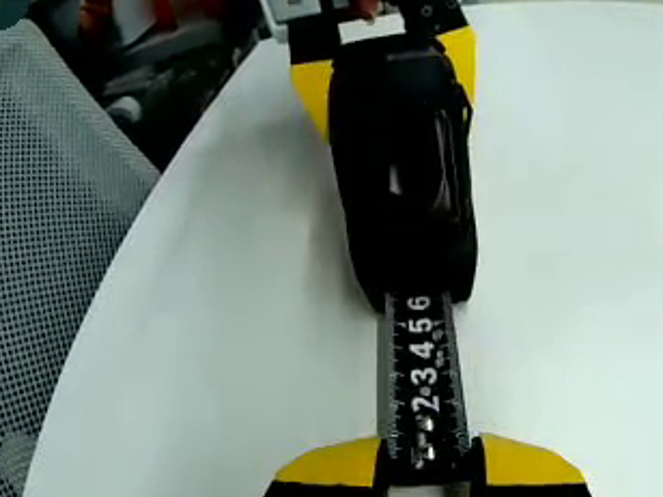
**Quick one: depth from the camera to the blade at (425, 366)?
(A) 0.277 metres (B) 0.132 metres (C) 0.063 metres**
B

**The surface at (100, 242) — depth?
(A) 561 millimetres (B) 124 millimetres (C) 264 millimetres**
C

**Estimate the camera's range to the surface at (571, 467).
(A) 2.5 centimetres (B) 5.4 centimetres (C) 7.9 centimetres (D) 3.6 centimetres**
C

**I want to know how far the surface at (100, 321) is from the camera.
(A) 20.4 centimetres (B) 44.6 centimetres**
A

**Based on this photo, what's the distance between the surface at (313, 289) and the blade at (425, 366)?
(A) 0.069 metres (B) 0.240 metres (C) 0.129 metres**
A

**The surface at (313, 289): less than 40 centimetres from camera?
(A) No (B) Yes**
B

